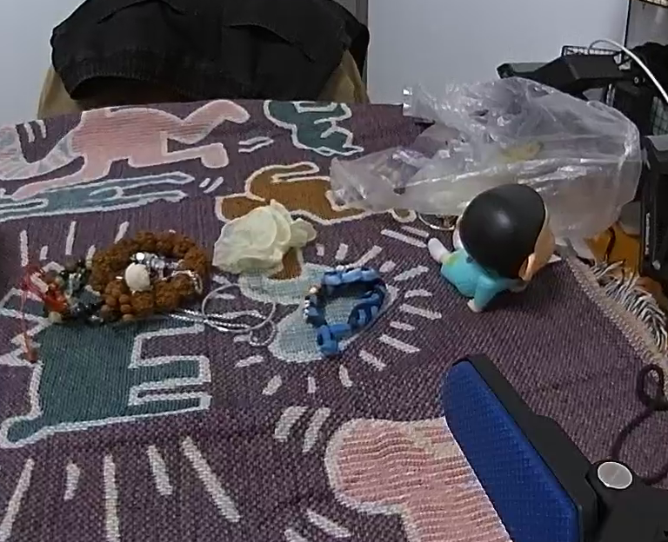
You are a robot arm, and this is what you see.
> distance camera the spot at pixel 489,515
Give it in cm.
24.8 centimetres
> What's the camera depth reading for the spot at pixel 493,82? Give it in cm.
50.7 centimetres
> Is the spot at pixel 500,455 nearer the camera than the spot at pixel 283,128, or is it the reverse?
the spot at pixel 500,455
